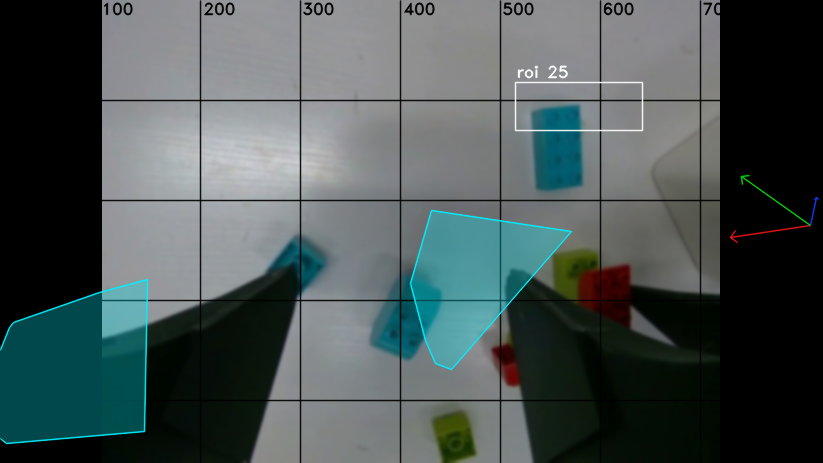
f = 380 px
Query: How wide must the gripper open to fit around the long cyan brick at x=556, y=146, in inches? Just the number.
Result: 1.4
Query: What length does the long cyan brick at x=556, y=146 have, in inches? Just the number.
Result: 2.4
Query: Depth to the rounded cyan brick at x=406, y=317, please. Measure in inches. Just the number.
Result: 11.0
